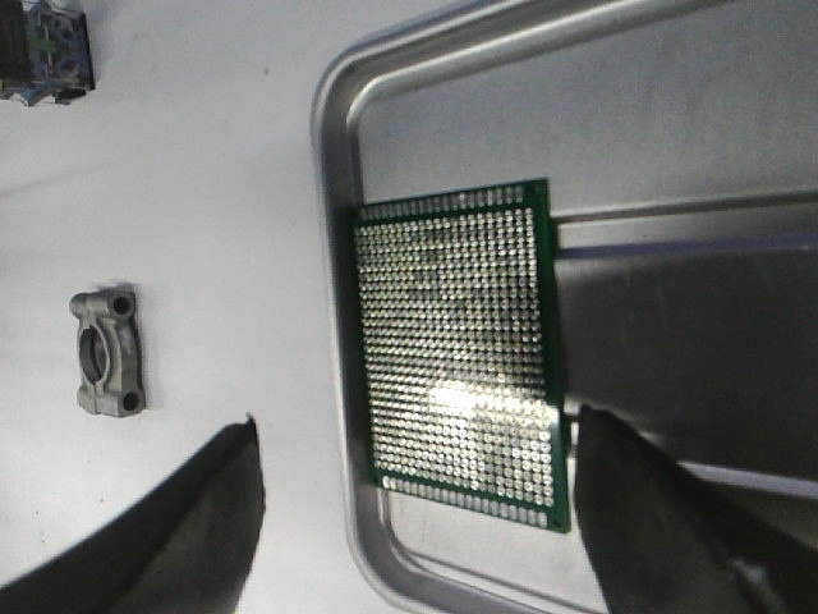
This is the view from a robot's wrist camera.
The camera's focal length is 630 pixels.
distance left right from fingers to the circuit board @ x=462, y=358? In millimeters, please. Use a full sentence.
Centering the tool tip on the circuit board @ x=462, y=358 calls for a sideways translation of 11 mm to the right.
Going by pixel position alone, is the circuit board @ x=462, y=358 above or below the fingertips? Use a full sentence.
In the 2D image, the circuit board @ x=462, y=358 is above the fingertips.
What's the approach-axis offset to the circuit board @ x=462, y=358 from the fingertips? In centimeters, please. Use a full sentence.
The forward offset of the circuit board @ x=462, y=358 from the gripper's fingertips along the approach axis is 4.1 cm.
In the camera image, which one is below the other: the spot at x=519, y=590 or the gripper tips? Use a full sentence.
In the camera image, the spot at x=519, y=590 is below the gripper tips.
